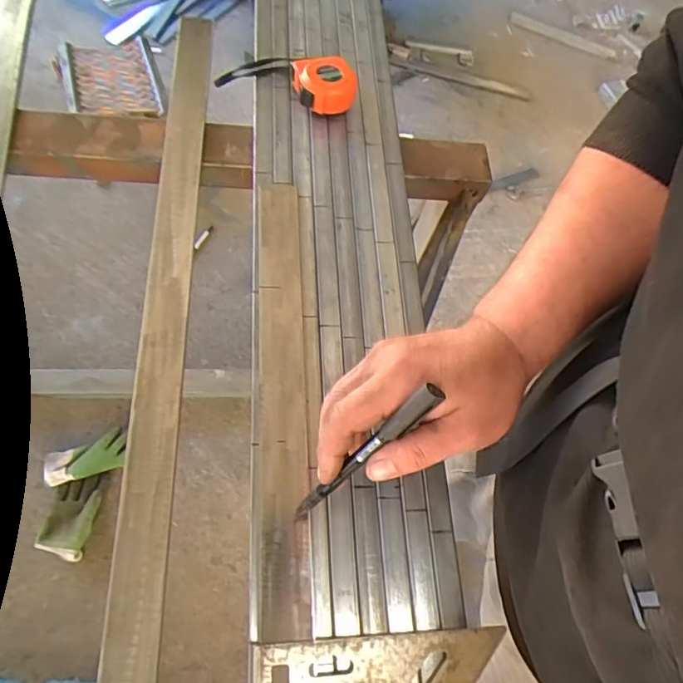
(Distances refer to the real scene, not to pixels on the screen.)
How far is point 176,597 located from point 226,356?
1.829 feet

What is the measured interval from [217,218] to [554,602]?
1.364 m

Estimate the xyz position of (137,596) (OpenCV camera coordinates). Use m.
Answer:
(-0.148, 0.185, 0.389)

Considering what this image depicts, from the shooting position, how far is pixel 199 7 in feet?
5.628

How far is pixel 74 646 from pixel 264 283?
3.244 ft

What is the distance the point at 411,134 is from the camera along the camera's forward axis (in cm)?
176.4

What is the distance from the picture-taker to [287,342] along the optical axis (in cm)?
46.1

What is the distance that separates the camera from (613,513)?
27.8cm

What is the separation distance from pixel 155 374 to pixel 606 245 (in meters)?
0.362

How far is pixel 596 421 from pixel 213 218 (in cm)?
133.3

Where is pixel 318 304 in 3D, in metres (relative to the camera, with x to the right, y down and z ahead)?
(-0.021, -0.034, 0.494)

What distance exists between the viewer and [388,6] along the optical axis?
184.6cm

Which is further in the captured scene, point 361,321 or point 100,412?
point 100,412

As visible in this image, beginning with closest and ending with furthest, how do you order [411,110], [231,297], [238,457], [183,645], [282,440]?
[282,440], [183,645], [238,457], [231,297], [411,110]

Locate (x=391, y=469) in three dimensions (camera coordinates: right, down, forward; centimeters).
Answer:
(3.1, 7.9, 33.1)

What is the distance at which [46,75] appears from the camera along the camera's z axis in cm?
158.8

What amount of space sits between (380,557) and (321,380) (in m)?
0.149

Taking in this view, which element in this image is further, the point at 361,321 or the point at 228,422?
the point at 228,422

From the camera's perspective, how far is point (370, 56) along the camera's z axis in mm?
646

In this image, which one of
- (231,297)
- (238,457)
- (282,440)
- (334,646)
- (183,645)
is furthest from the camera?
(231,297)

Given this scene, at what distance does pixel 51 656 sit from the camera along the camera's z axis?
1.046 metres

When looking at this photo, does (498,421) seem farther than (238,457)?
No

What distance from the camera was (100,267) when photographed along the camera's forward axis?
138.6cm
